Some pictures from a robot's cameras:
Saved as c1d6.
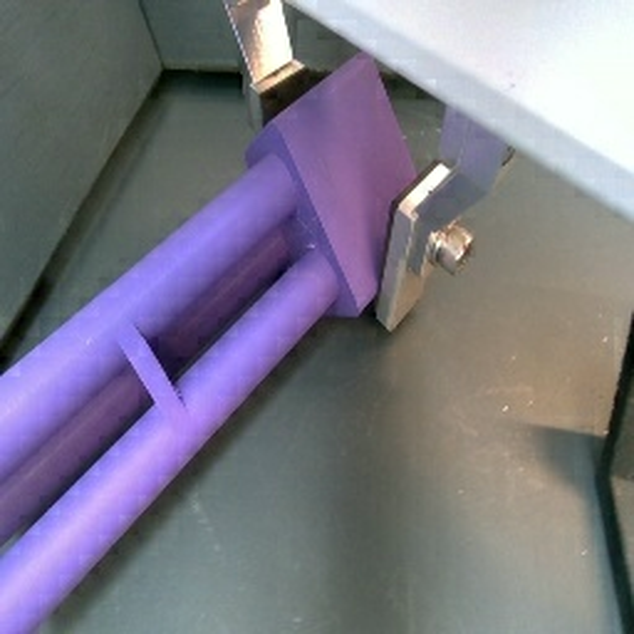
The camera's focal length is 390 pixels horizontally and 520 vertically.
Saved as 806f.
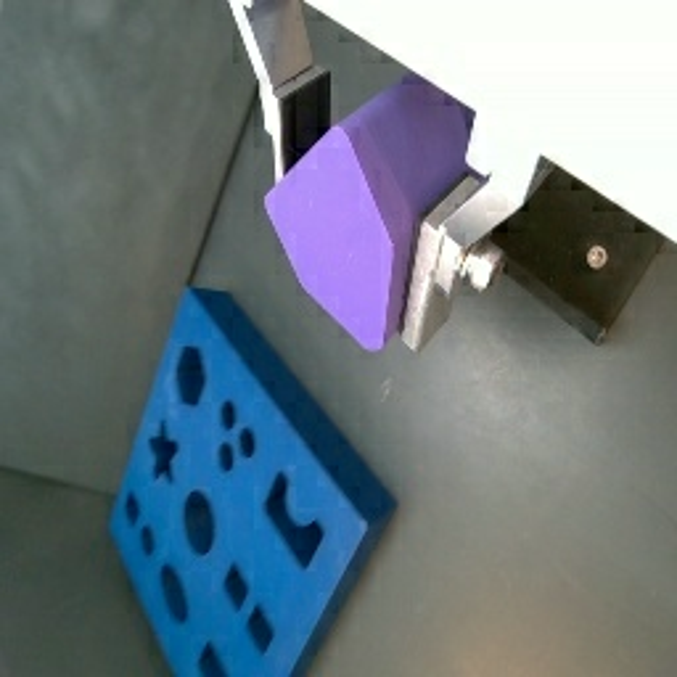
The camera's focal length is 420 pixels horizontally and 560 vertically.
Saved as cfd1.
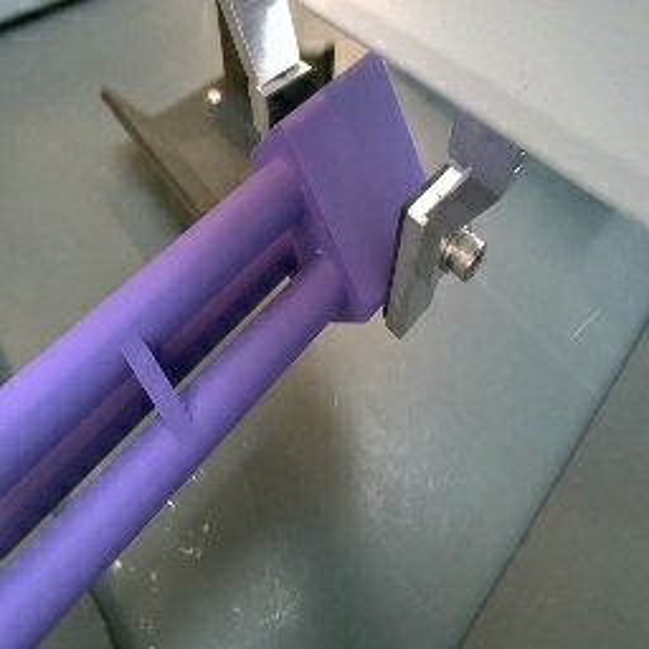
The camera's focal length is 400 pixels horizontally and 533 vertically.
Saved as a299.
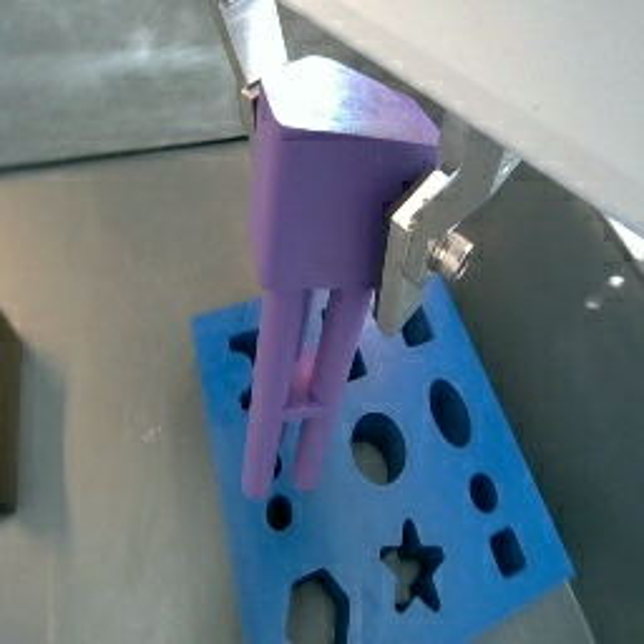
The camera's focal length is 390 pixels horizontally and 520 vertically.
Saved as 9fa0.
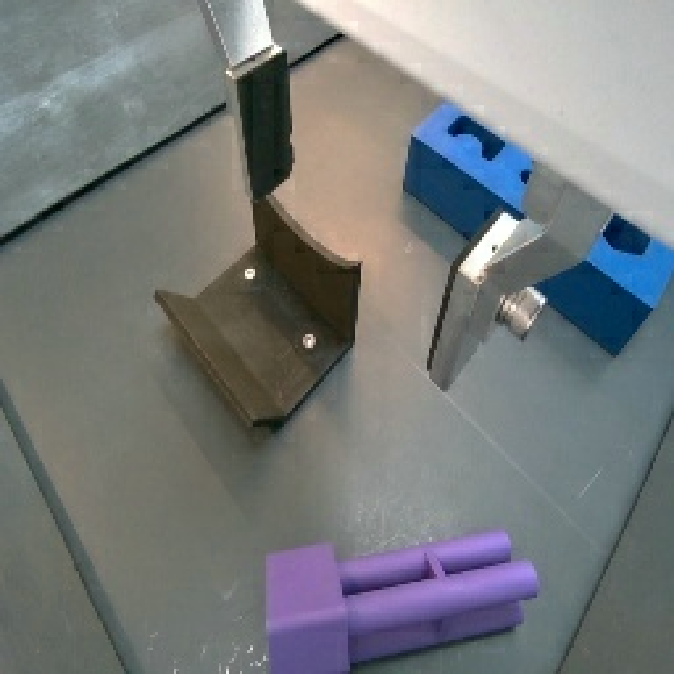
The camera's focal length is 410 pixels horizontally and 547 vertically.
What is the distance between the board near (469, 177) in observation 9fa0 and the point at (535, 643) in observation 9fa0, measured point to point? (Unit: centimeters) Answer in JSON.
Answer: {"answer_cm": 27.4}
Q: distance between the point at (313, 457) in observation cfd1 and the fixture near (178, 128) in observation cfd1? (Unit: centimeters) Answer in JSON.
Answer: {"answer_cm": 21.5}
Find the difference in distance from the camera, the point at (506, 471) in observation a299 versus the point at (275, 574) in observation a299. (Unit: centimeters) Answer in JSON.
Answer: {"answer_cm": 5.0}
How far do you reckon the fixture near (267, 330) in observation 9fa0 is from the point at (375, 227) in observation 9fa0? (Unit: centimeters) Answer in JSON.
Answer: {"answer_cm": 14.0}
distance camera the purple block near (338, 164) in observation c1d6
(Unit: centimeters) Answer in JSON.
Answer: {"answer_cm": 13.5}
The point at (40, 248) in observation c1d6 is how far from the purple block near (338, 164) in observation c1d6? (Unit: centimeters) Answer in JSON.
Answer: {"answer_cm": 12.5}
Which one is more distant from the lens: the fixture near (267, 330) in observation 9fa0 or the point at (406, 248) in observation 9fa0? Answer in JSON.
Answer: {"answer": "point at (406, 248) in observation 9fa0"}
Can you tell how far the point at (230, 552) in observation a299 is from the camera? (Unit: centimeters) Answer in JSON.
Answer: {"answer_cm": 25.5}
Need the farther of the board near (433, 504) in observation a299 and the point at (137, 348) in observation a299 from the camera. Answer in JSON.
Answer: {"answer": "point at (137, 348) in observation a299"}
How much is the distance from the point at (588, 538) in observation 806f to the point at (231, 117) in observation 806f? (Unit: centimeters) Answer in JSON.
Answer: {"answer_cm": 38.2}
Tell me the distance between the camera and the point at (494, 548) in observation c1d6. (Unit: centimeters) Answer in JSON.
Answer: {"answer_cm": 10.8}
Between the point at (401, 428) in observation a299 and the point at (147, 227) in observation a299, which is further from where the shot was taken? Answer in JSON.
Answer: {"answer": "point at (147, 227) in observation a299"}
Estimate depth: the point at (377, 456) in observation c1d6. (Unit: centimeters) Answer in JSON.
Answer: {"answer_cm": 12.2}
